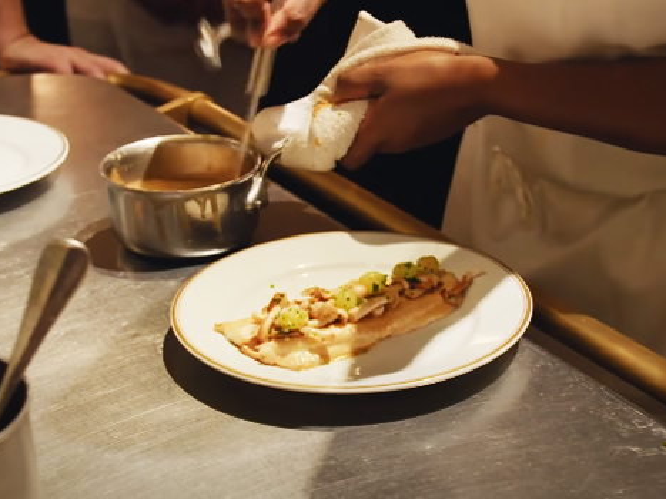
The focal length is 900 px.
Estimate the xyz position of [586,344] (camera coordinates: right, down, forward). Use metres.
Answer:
(0.27, 0.10, 0.97)

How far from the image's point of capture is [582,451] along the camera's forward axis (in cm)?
80

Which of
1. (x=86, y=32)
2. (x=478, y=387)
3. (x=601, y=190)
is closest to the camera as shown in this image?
(x=478, y=387)

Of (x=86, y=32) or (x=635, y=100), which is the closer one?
(x=635, y=100)

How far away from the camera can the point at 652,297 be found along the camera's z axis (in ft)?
4.24

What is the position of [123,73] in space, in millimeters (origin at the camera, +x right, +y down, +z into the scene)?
(-449, -377, 1916)

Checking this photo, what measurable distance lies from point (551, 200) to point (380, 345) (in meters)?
0.52

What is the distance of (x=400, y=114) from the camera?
45.3 inches

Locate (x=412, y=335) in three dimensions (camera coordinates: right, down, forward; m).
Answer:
(0.09, 0.09, 0.97)

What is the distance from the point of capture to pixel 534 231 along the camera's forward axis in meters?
1.40

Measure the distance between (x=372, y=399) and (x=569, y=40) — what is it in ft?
1.98

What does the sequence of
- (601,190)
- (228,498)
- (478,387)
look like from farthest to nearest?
(601,190), (478,387), (228,498)

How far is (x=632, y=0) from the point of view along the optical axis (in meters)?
1.10

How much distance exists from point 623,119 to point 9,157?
3.03 feet

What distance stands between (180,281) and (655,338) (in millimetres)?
688

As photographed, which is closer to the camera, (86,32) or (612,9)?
(612,9)

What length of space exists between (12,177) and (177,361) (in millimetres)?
560

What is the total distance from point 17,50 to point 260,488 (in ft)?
4.89

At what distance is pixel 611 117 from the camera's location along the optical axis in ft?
3.57

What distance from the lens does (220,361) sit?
891mm

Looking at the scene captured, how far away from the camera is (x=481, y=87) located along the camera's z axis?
1.14m

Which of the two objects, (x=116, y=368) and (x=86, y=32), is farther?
(x=86, y=32)

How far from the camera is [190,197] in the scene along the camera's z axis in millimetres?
1064
